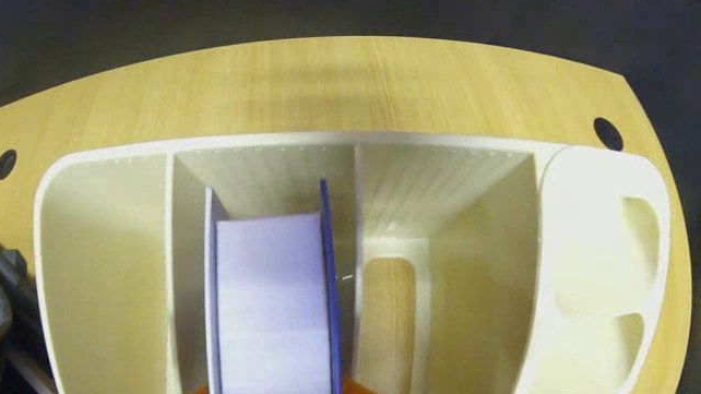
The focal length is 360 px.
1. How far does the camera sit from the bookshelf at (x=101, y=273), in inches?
6.9 inches
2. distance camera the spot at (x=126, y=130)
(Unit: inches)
12.6 inches
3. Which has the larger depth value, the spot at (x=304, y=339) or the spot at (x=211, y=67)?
the spot at (x=211, y=67)
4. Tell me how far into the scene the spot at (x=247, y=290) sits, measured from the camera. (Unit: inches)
4.2 inches
